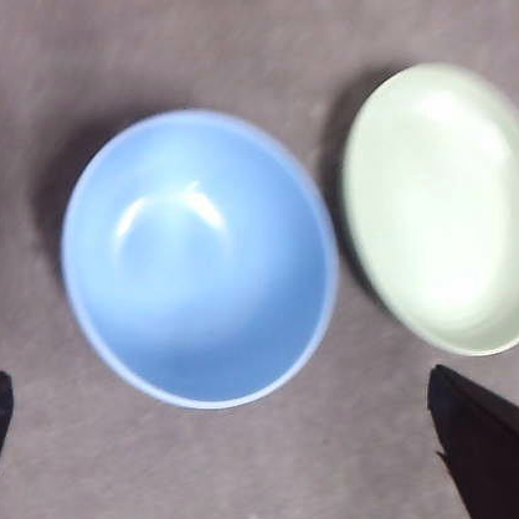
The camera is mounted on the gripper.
Which is in closer range of the fingertips, the green plate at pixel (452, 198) or the blue bowl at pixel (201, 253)?
Options: the green plate | the blue bowl
the blue bowl
